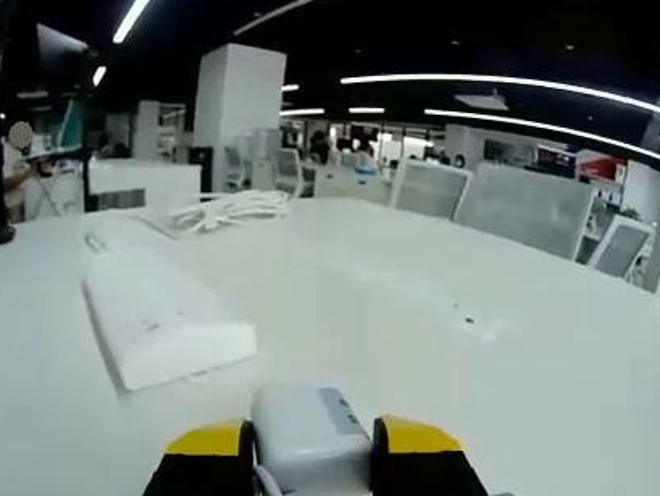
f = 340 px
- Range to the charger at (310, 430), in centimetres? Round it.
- 9 centimetres
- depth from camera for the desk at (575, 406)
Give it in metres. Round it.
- 0.18 metres
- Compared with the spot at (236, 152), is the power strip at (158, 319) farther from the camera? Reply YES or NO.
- NO
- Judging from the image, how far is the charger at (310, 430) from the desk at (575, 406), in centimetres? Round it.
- 21 centimetres
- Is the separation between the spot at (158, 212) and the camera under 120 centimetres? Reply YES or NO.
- YES
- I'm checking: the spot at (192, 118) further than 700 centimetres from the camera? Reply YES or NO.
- NO
